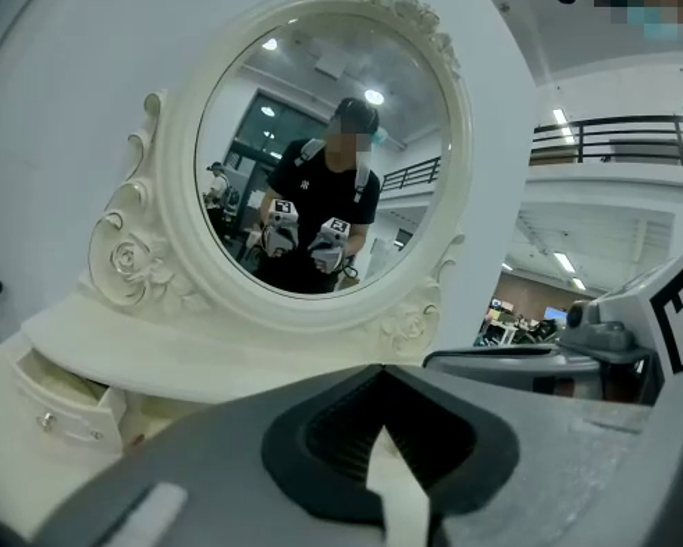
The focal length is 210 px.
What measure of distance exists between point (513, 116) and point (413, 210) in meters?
0.56

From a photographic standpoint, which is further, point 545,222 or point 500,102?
point 545,222

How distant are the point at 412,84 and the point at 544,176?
2605 millimetres

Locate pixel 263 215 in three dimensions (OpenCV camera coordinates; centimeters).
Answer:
(-12.7, -9.3, 33.0)

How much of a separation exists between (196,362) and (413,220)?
1.443ft

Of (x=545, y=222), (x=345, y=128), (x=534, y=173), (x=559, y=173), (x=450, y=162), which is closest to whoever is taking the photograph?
(x=345, y=128)

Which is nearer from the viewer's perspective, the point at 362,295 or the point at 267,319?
the point at 267,319

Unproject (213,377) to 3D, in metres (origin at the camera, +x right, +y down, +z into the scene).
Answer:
(-0.167, 0.133, 0.245)

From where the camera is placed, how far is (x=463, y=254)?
473mm

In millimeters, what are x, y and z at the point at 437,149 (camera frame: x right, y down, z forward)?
(198, -268, 375)

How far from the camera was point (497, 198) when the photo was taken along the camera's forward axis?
19.21 inches

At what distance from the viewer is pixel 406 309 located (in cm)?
40.8

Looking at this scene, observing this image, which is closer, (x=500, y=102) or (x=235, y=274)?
(x=235, y=274)

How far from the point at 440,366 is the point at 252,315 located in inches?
10.85

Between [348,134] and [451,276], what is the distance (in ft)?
1.21

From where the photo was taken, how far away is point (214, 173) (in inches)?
11.26

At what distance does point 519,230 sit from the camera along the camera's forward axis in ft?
9.01

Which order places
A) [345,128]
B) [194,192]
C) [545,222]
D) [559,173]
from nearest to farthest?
[194,192], [345,128], [559,173], [545,222]

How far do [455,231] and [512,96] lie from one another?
585 mm

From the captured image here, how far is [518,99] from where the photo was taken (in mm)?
427

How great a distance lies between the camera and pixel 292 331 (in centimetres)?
34.2

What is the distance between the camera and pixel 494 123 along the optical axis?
401 mm

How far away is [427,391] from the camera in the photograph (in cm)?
7.4
